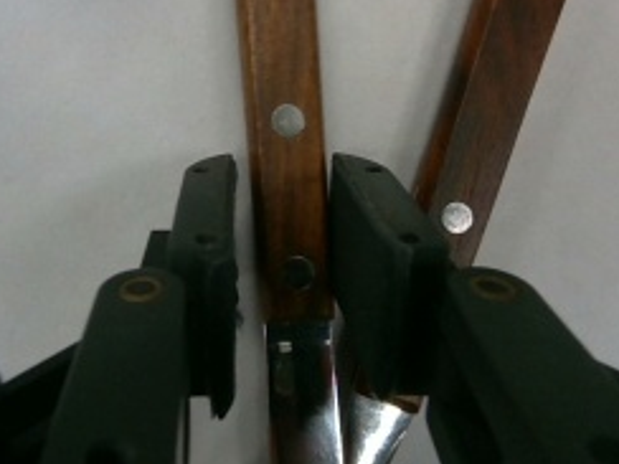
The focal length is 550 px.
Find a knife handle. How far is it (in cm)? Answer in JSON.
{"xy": [267, 19], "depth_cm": 8.9}
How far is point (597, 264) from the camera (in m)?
0.112
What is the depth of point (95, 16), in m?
0.111
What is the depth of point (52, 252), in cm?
10.9
